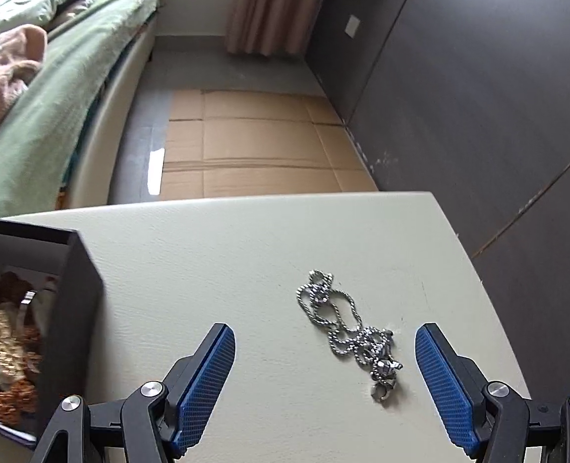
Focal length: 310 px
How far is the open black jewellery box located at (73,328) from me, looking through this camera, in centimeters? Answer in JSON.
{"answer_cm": 13.0}
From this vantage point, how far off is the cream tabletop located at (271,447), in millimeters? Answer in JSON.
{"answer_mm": 142}
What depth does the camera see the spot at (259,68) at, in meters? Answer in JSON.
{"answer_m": 1.339}
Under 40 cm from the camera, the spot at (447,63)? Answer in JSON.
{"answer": false}
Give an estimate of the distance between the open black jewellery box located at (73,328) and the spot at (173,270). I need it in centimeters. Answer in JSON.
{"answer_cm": 8.2}
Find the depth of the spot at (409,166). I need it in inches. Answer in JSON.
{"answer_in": 31.8}
